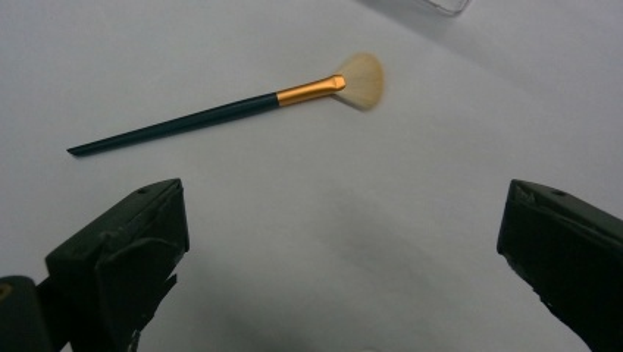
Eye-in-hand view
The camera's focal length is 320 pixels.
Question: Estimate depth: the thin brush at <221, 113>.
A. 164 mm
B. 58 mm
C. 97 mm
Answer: A.

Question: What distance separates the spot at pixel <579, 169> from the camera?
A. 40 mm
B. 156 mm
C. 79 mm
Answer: B.

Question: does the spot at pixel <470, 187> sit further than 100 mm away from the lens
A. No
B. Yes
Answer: B.

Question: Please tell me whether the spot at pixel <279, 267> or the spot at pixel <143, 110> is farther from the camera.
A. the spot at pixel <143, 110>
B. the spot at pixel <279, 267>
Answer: A.

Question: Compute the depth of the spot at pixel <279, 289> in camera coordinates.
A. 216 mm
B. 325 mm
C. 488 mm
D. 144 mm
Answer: D.

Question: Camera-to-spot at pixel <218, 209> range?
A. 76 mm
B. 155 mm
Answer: B.

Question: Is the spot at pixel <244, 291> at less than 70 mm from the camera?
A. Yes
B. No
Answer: B.

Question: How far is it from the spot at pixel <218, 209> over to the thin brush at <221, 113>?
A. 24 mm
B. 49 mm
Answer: B.

